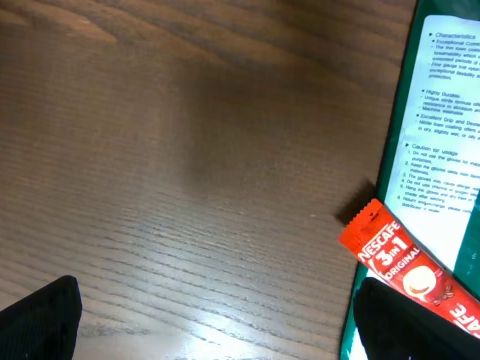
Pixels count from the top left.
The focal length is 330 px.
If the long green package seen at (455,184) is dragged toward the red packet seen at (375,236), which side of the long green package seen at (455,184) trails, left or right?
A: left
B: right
B

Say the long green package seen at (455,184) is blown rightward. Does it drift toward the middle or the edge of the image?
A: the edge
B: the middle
A

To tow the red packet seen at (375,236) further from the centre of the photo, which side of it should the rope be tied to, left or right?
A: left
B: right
B

